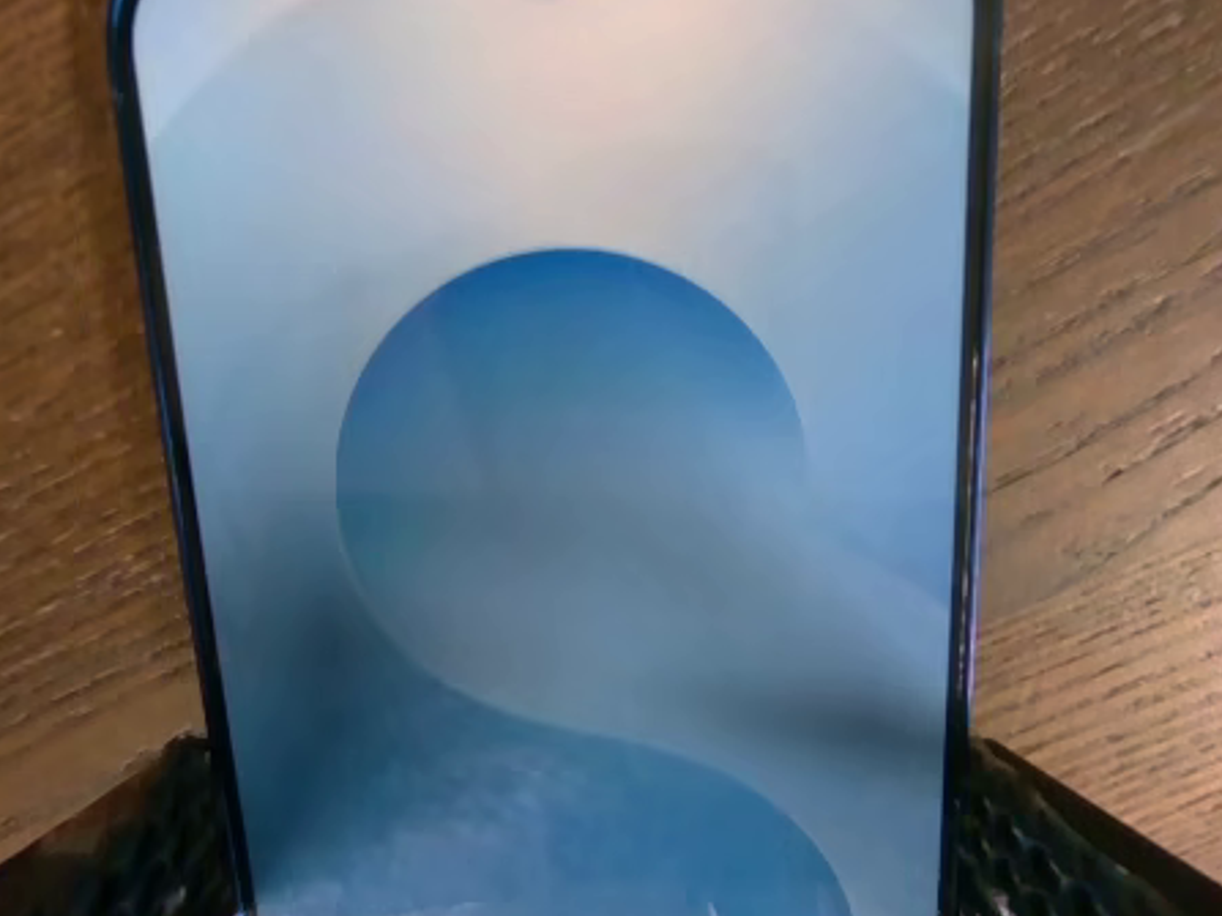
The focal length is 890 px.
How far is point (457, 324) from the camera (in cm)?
8.0
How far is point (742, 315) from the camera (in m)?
0.080
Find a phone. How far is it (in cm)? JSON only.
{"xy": [559, 220], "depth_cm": 7.8}
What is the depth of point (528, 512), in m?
0.084
